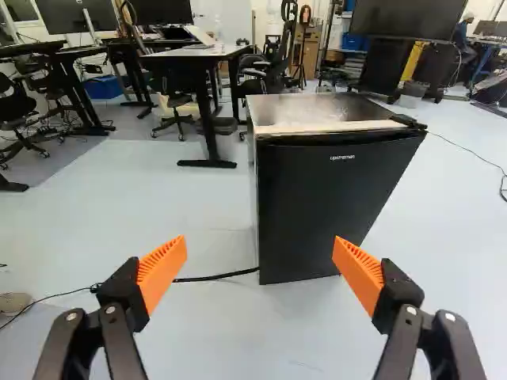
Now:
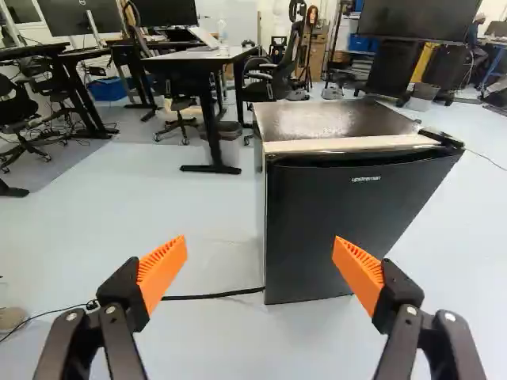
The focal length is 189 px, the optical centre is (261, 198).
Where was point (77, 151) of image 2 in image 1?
[74, 148]
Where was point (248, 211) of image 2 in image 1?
[243, 202]
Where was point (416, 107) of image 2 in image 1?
[406, 104]
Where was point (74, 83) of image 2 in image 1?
[71, 81]
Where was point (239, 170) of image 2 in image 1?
[235, 164]
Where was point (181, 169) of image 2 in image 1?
[179, 163]
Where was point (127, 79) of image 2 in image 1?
[123, 77]
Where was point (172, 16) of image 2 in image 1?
[167, 14]
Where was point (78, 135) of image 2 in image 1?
[75, 132]
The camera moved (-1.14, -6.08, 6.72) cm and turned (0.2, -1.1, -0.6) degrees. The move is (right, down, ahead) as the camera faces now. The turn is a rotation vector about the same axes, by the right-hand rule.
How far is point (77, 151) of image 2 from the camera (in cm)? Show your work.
Same point in image 1: (74, 148)
Lens distortion: small
Without the rotation = (74, 148) rotated by (-0.2, 1.1, 0.6) degrees = (82, 148)
Parallax in x = 82 − 77 = 5 px, too small to triangulate
Estimated depth ≈ 212.3 cm
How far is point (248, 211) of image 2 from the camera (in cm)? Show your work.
Same point in image 1: (243, 202)
Lens distortion: small
Without the rotation = (243, 202) rotated by (-0.2, 1.1, 0.6) degrees = (247, 202)
Parallax in y = 202 − 211 = -9 px, too small to triangulate
Estimated depth ≈ 136.9 cm
